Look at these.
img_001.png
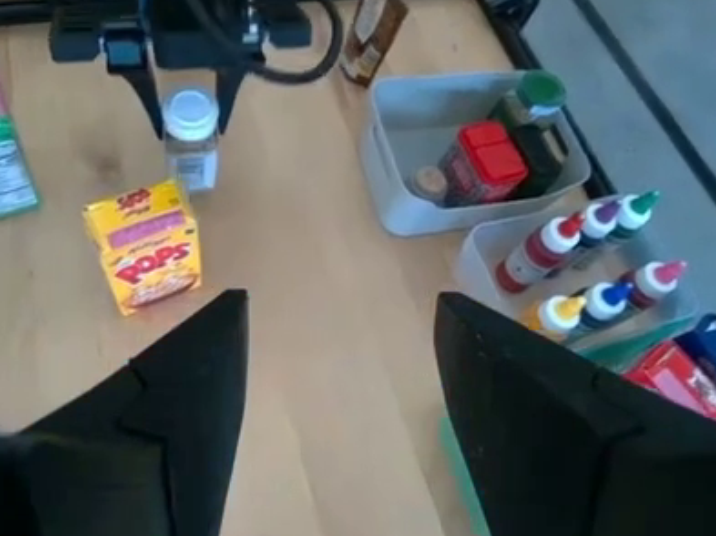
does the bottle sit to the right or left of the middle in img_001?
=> left
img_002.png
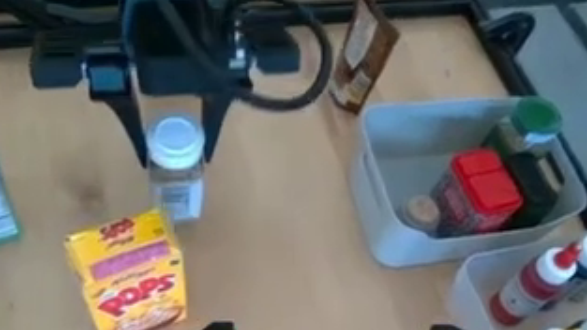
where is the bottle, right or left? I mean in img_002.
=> left
